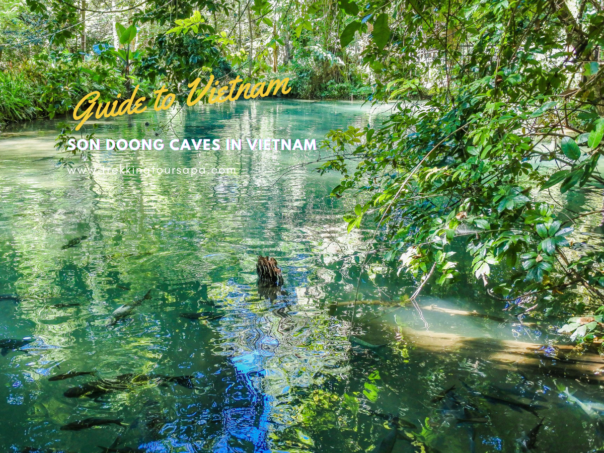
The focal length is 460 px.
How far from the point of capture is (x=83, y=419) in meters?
3.07

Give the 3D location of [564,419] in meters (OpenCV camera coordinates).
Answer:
(1.76, 1.30, 3.12)

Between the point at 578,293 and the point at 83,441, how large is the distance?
4.76 meters

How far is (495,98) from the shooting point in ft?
10.2

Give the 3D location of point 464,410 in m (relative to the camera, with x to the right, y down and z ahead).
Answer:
(1.13, 1.28, 3.23)

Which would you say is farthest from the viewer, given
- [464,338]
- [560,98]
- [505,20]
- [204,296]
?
[204,296]

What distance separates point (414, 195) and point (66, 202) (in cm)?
635

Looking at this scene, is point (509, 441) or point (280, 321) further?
point (280, 321)

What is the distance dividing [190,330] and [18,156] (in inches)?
385

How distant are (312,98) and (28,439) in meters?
34.7

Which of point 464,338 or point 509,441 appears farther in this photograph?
point 464,338

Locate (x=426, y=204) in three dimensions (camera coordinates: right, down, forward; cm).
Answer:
(105, -18, 392)

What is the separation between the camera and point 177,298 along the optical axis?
191 inches

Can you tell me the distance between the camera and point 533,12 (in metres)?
3.46

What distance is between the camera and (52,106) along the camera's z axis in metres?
4.07

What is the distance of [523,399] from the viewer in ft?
10.9

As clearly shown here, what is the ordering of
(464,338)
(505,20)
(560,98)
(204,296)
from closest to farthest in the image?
(560,98)
(505,20)
(464,338)
(204,296)

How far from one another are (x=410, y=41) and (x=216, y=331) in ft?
10.2

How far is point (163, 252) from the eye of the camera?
235 inches

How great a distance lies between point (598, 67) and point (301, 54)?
11.0ft

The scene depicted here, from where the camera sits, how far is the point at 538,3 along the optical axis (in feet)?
8.11

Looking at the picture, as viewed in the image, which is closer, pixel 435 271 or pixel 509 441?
pixel 509 441

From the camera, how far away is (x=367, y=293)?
5.05 metres
